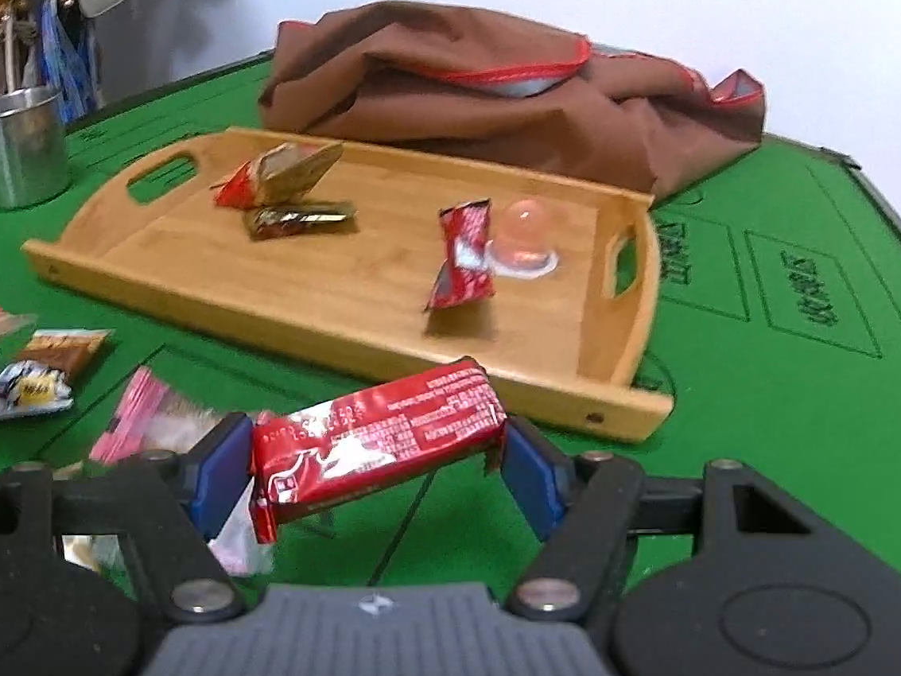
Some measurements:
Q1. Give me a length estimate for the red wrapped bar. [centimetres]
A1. 6.3 cm

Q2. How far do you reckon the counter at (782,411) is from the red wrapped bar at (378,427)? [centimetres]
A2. 24.9 cm

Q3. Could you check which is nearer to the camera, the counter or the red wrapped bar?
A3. The red wrapped bar

